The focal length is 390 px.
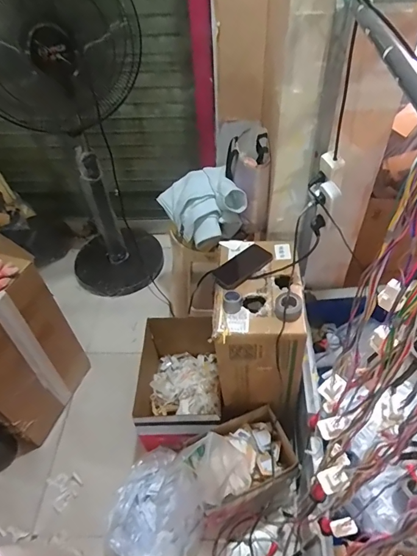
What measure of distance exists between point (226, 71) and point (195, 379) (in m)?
1.089

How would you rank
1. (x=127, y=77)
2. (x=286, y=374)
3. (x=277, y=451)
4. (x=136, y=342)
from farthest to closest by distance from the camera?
(x=136, y=342) → (x=127, y=77) → (x=277, y=451) → (x=286, y=374)

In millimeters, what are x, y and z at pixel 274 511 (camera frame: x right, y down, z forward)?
(190, 672, 1133)

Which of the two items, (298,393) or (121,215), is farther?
(121,215)

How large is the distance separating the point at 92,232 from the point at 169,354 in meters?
0.946

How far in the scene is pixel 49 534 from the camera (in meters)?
1.160

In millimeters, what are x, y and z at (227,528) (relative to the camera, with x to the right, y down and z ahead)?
(54, 712, 1119)

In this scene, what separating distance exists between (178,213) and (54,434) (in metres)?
0.861

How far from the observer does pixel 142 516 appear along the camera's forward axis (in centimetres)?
107.5

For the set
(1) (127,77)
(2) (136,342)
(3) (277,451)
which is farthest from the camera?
(2) (136,342)

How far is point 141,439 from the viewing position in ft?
3.850

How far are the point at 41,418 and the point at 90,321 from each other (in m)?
0.455

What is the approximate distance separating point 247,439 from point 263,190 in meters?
0.724

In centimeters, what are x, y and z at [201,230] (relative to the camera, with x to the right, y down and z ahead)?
(-2.1, -15.0, 121.2)

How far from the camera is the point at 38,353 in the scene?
116.8cm

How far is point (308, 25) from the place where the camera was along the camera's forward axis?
77.0cm

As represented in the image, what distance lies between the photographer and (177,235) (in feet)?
4.270

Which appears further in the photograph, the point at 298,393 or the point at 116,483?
the point at 116,483

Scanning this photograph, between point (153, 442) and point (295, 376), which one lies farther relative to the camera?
point (153, 442)

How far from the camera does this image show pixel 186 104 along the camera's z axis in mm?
1869

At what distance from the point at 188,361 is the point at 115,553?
0.608 m

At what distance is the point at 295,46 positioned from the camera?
798 mm

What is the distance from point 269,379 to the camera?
1.008 m
